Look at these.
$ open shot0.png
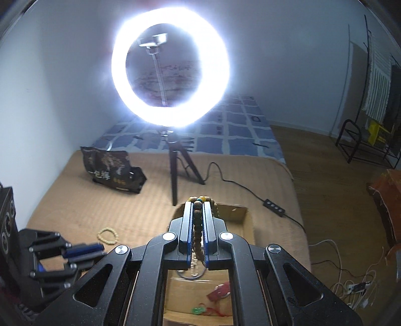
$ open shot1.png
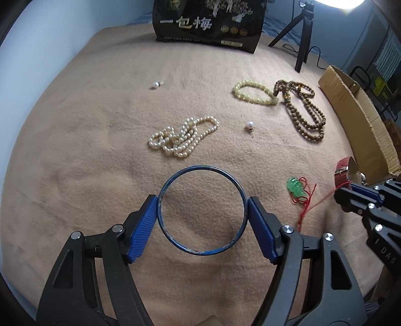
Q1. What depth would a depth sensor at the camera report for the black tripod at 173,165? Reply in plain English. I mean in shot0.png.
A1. The depth is 38.6 centimeters.

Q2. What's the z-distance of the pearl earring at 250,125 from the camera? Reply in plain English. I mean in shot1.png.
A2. Approximately 16.3 centimeters.

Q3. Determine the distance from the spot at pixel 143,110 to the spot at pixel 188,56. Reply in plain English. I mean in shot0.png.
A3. That's roughly 16.1 centimeters.

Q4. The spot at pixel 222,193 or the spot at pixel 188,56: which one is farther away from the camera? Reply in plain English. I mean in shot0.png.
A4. That's the spot at pixel 222,193.

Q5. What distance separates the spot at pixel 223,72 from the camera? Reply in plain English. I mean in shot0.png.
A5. It's about 21.3 centimeters away.

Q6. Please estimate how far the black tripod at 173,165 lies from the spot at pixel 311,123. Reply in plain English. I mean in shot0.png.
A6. It's about 176.7 centimeters.

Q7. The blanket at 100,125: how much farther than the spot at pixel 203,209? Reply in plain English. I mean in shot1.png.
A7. It's 2.7 centimeters farther away.

